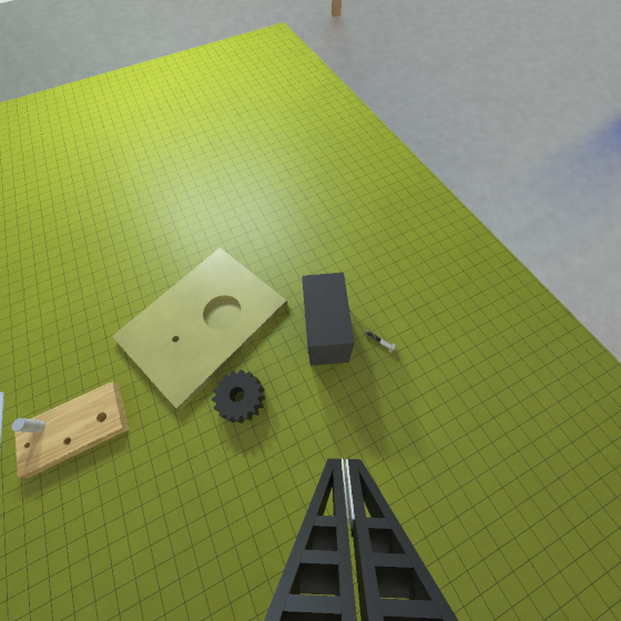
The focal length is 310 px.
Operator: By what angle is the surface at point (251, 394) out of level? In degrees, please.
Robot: 0°.
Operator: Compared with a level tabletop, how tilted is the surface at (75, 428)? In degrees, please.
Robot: 0°.
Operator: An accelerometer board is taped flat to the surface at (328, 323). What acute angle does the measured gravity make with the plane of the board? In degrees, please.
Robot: 90°.
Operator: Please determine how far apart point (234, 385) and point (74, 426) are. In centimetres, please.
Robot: 15.9 centimetres.
